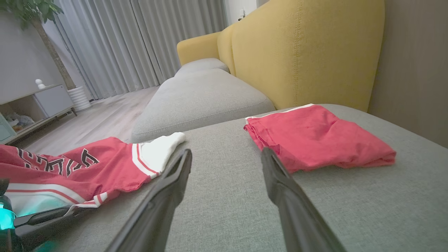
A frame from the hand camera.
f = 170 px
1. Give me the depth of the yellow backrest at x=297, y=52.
The yellow backrest at x=297, y=52 is at a depth of 0.505 m.
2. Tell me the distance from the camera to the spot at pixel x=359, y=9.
The z-distance from the camera to the spot at pixel x=359, y=9 is 0.448 m.
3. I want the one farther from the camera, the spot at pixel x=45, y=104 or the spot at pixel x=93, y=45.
Comparing how far the spot at pixel x=45, y=104 and the spot at pixel x=93, y=45 are from the camera, the farther is the spot at pixel x=93, y=45.
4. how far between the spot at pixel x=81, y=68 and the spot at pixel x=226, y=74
The real-world distance between the spot at pixel x=81, y=68 and the spot at pixel x=226, y=74 is approximately 3.483 m.
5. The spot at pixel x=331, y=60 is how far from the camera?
The distance between the camera and the spot at pixel x=331, y=60 comes out to 0.504 m.
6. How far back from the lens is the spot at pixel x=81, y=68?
The spot at pixel x=81, y=68 has a depth from the camera of 3.138 m.
